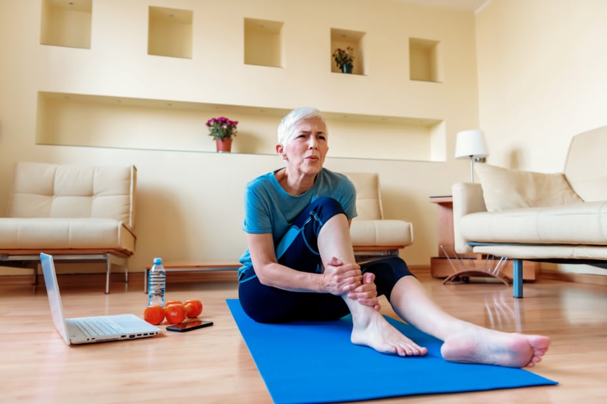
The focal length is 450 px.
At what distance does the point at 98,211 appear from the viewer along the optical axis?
3.57 metres

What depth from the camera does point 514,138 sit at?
14.3 feet

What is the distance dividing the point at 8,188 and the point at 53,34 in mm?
1532

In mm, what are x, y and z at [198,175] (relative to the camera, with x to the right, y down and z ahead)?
(-975, -245, 4145)

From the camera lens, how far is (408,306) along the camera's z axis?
1300 mm

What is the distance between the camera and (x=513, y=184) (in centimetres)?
290

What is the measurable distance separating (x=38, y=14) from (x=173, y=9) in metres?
1.14

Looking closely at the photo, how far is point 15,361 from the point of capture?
124 cm

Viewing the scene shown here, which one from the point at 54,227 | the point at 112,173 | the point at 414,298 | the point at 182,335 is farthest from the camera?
the point at 112,173

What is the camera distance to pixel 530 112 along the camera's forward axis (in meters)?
4.15

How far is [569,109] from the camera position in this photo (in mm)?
3697

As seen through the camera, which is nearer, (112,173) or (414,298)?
(414,298)

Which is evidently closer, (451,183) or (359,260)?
(359,260)

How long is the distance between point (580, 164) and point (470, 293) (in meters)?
1.18

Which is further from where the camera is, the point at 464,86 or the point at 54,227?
the point at 464,86

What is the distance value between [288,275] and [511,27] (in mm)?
4212

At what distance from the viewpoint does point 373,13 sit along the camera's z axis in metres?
4.77

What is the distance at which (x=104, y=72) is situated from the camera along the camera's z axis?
3996 mm

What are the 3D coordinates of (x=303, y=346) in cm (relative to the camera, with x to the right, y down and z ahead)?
(0, 43, 132)

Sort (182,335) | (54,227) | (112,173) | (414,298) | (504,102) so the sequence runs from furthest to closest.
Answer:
(504,102), (112,173), (54,227), (182,335), (414,298)

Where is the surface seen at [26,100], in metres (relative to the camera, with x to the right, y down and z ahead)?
(-2.36, -0.86, 3.81)

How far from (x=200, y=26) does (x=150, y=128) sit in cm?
108

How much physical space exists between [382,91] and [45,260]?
3.88 metres
